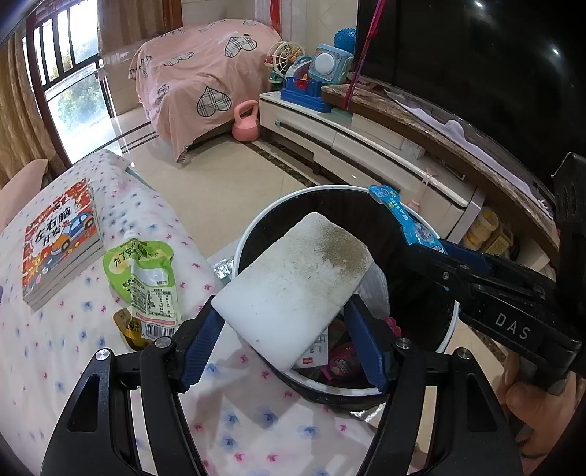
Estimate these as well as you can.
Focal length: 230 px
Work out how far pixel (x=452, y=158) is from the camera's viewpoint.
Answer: 52.0 cm
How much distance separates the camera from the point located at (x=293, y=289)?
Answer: 9.9 cm
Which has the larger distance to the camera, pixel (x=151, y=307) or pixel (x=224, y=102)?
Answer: pixel (x=224, y=102)
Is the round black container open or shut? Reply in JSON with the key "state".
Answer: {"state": "open"}
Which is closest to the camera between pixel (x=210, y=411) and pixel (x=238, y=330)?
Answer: pixel (x=238, y=330)
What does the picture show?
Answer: A black gripper holds a pale, shiny packet over a round black container beside a table with a patterned cloth, in a furnished room.
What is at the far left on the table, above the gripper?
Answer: It is a box with a picture of a blue car on it.
